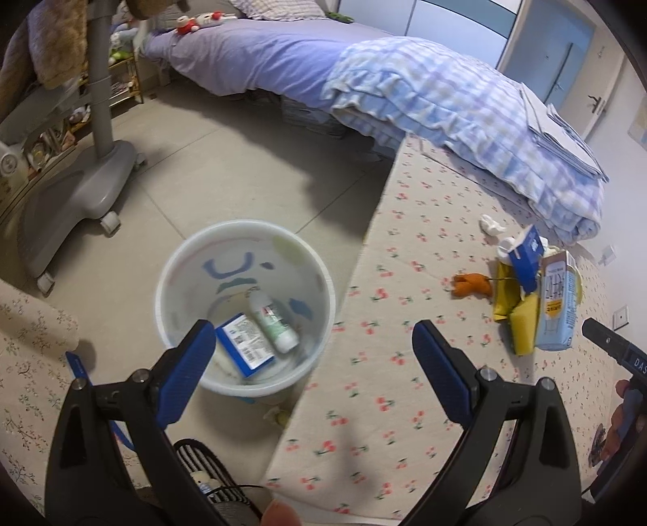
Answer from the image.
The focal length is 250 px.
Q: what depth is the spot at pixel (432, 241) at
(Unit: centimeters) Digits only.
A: 29.3
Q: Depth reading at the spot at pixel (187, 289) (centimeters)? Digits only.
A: 27.4
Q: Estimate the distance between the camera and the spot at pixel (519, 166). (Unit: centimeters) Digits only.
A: 32.1
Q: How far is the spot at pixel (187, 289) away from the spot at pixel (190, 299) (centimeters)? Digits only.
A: 2.3
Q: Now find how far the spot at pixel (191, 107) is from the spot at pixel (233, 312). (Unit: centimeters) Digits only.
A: 109.2
